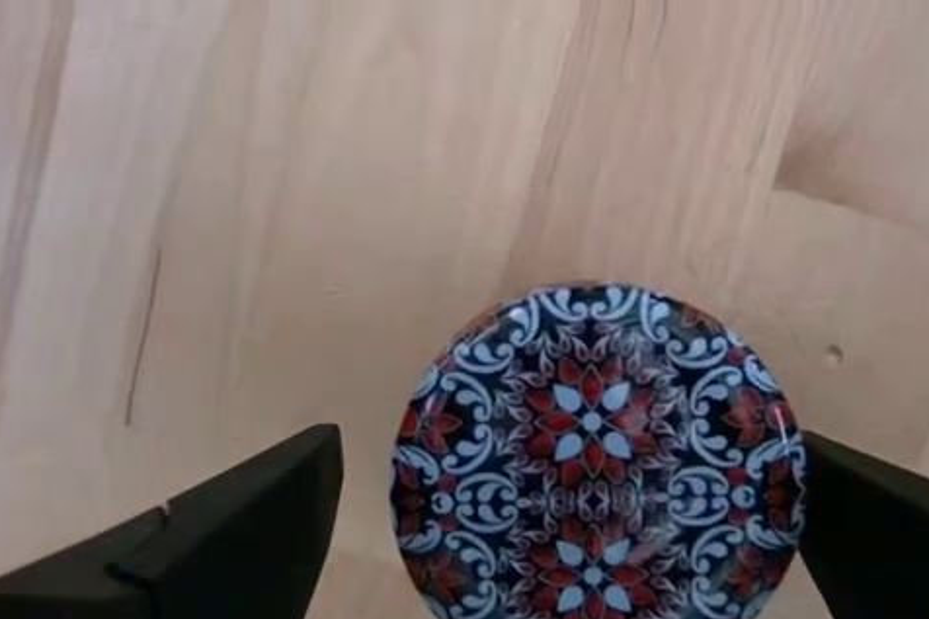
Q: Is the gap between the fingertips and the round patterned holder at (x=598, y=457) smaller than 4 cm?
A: Yes.
